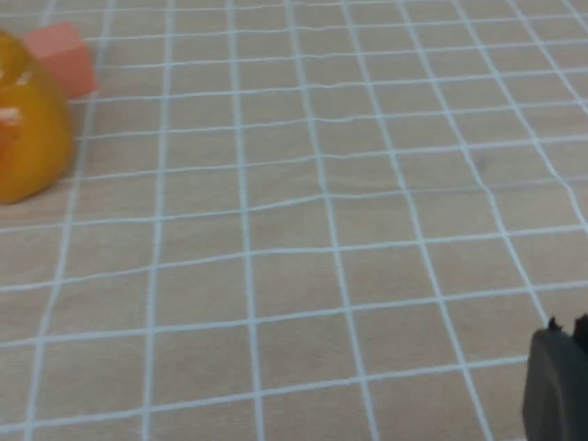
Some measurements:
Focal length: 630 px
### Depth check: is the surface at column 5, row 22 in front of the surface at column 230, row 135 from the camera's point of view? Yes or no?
no

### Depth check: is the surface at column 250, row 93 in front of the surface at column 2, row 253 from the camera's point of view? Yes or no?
no

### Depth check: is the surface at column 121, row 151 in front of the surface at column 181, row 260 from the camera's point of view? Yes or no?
no

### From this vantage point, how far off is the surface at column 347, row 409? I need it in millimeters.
277

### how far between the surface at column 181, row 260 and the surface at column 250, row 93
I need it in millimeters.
156

